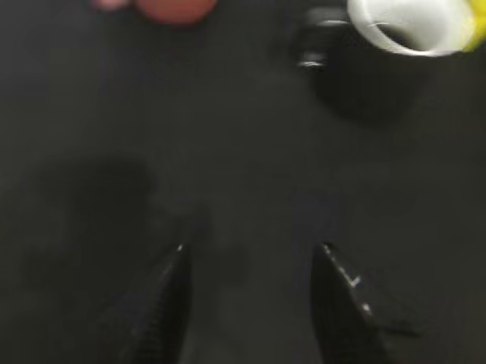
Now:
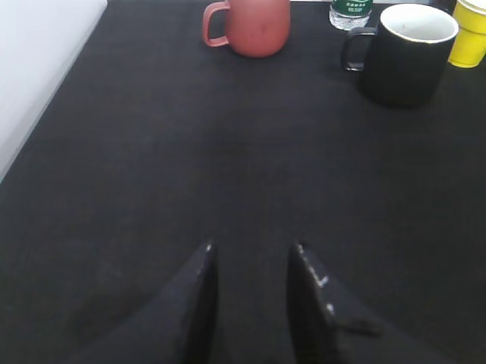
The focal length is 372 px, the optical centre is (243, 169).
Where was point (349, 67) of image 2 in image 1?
[303, 61]
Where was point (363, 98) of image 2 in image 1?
[317, 107]
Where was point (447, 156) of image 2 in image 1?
[415, 209]
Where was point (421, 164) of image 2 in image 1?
[382, 224]
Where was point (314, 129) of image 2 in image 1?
[249, 163]
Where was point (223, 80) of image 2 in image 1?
[121, 68]
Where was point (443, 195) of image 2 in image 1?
[403, 274]
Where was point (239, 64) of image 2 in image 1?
[147, 36]
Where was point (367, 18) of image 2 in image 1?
out of view
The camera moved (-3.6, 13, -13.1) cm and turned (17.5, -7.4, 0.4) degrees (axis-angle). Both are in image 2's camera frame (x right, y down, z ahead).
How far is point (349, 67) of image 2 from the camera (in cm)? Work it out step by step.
Match in image 1: (303, 61)
Lens distortion: small
Without the rotation = (303, 61) rotated by (-17.5, 7.4, -0.4) degrees = (350, 176)
Parallax in y = 176 - 67 = 109 px
Pixels from centre = 176 - 169 = 7 px
Depth = (focal length * move down - pixels from centre * move ahead) / parallax = (372 * 13 - 7 * (-13.1)) / 109 = (4836 - (-91.7)) / 109 = 4927.7 / 109 = 45.2 cm
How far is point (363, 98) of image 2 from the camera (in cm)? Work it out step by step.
Match in image 1: (317, 107)
Lens distortion: small
Without the rotation = (317, 107) rotated by (-17.5, 7.4, -0.4) degrees = (368, 221)
Parallax in y = 221 - 98 = 123 px
Pixels from centre = 221 - 169 = 52 px
Depth = (focal length * move down - pixels from centre * move ahead) / parallax = (372 * 13 - 52 * (-13.1)) / 123 = (4836 - (-681.2)) / 123 = 5517.2 / 123 = 44.9 cm
